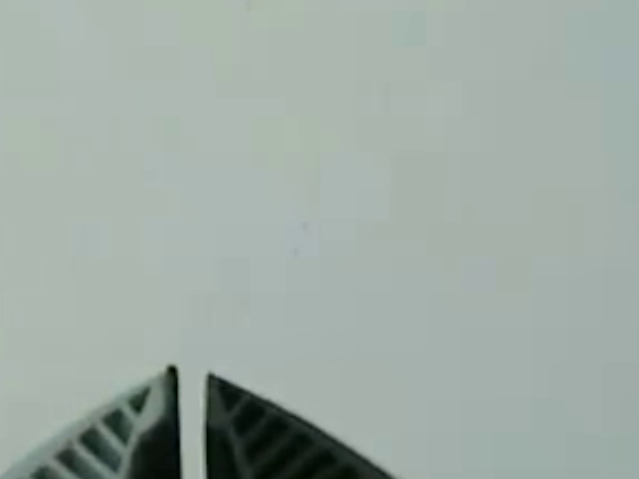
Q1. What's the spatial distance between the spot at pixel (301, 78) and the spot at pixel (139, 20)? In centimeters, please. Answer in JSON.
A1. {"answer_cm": 6.7}

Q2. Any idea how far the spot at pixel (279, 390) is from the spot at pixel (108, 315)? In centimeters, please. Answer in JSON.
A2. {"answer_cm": 7.7}

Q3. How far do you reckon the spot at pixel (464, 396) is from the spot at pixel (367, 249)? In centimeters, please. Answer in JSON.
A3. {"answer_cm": 7.6}

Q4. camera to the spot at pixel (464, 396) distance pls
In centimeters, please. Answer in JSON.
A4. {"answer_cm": 42.5}

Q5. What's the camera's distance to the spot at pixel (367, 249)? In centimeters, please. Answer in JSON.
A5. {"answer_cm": 40.8}

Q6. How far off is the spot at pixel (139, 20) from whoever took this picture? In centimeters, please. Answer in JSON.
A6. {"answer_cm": 37.8}

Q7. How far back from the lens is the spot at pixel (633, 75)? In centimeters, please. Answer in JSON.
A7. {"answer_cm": 40.0}

